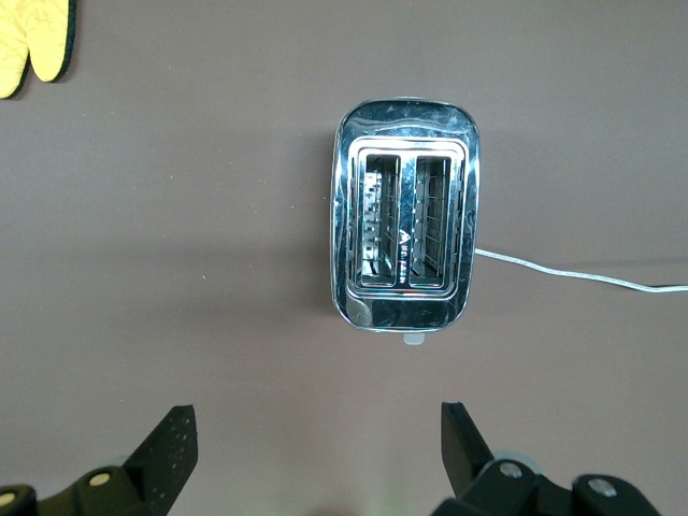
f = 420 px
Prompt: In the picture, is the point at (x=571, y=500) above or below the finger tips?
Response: In the picture, the point at (x=571, y=500) is below the finger tips.

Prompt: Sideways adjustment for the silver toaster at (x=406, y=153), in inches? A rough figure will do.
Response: Should be 3 inches to the right.

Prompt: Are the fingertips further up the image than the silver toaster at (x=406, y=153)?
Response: No.

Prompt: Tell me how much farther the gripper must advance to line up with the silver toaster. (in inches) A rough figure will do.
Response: Looks like 11 inches.

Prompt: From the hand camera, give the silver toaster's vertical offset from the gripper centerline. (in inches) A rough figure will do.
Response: That's 5 inches up, gripper frame.

